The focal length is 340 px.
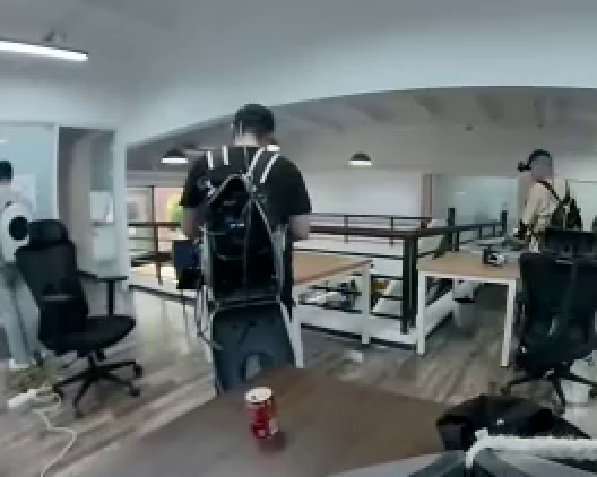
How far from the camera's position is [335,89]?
9.544 feet

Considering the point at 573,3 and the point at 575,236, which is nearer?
the point at 575,236

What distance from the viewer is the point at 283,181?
56.05 inches

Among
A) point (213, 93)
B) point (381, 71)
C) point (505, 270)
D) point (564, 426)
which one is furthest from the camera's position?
point (213, 93)

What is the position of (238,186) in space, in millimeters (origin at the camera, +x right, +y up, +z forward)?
(-225, 192, 1375)

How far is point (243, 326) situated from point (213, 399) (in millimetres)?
516

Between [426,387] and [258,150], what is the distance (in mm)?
1682

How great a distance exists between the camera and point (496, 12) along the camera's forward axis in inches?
79.29

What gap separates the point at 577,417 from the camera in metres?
1.29

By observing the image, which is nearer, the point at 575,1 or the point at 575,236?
the point at 575,236

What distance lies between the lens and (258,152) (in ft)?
4.80

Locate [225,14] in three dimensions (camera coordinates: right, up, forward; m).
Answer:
(-0.968, 2.403, 3.743)

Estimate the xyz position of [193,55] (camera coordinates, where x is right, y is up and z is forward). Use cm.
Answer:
(-133.8, 208.8, 411.3)

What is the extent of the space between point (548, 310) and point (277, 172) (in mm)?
1541

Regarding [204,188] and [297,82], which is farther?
[297,82]

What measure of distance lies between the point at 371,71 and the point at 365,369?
2.33 m

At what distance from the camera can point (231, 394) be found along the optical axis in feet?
2.65

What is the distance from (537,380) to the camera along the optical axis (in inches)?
68.05

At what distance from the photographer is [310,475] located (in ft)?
1.67

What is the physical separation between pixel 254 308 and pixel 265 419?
0.71m

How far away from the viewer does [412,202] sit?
17.900 ft

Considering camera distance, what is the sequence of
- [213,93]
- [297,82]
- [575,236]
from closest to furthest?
1. [575,236]
2. [297,82]
3. [213,93]

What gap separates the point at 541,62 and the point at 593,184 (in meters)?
3.58
